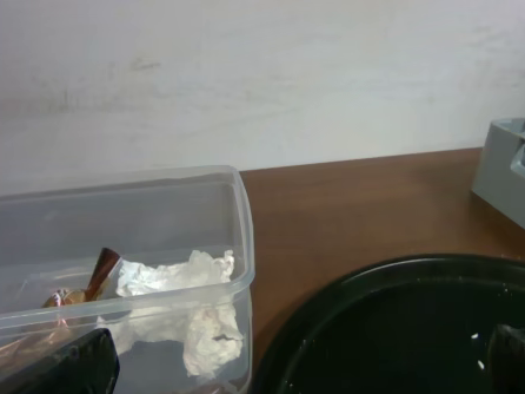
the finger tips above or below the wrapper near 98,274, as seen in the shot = below
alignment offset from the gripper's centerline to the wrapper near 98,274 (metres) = 0.180 to the left; 0.121 down
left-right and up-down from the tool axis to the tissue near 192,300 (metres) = 0.064 to the left; 0.068 down
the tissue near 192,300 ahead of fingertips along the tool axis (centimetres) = 10.3
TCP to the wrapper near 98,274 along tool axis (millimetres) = 203
